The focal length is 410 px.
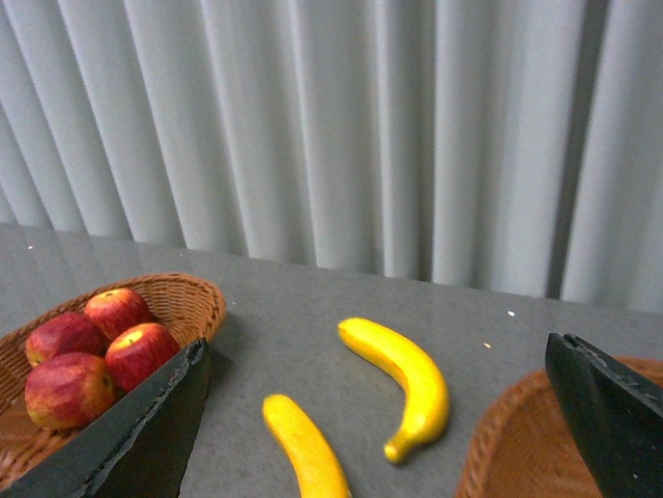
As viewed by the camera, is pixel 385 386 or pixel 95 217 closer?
pixel 385 386

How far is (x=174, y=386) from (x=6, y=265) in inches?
38.60

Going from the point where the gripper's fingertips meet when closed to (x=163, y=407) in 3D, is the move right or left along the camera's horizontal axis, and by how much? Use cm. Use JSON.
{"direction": "left", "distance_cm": 4.1}

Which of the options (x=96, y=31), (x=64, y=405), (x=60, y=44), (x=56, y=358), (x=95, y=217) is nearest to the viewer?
(x=64, y=405)

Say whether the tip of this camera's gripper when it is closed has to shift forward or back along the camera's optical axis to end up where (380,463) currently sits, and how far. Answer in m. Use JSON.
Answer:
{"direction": "forward", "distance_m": 0.243}

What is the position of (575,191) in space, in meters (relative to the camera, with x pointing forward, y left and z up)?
(0.509, -0.302, 0.078)

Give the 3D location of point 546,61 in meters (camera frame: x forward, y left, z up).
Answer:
(0.454, -0.238, 0.213)

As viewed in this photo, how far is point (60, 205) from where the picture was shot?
913mm

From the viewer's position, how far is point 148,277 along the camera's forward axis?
1.868ft

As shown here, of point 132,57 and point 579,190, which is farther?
point 132,57

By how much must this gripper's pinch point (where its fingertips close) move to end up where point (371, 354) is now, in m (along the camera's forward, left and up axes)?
(0.339, -0.034, -0.084)

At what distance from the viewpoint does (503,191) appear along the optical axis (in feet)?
1.792

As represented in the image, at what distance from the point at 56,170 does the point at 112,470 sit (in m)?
1.001

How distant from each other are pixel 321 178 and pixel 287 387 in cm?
31.0

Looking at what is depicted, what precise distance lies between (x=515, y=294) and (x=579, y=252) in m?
0.100

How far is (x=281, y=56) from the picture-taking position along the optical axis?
22.93 inches

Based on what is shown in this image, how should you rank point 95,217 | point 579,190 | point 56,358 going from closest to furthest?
point 56,358 → point 579,190 → point 95,217

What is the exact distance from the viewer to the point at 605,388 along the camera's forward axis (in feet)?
0.265

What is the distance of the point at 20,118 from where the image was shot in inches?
32.32

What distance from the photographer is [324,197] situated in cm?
62.9

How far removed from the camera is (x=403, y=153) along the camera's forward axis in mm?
562

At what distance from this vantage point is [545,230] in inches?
20.65

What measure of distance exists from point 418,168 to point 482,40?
0.174 meters

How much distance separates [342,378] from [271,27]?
472mm

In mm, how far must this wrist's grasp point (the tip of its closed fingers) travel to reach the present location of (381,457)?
292

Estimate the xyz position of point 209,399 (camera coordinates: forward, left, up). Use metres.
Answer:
(0.433, 0.129, -0.154)
